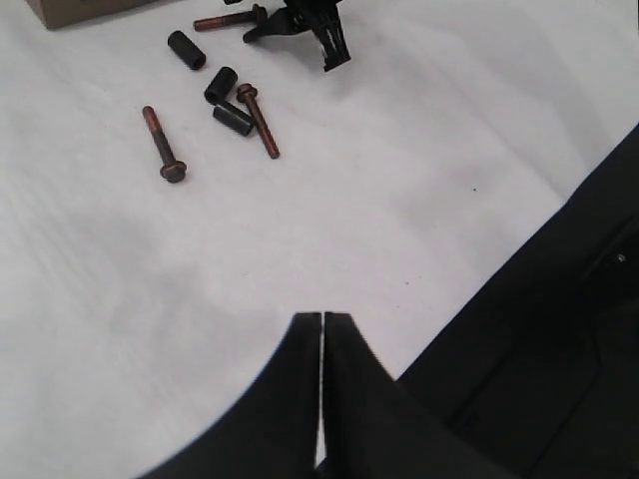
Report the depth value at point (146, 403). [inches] 12.5
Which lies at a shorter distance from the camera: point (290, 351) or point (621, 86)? point (290, 351)
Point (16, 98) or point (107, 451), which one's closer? point (107, 451)
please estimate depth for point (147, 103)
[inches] 16.5
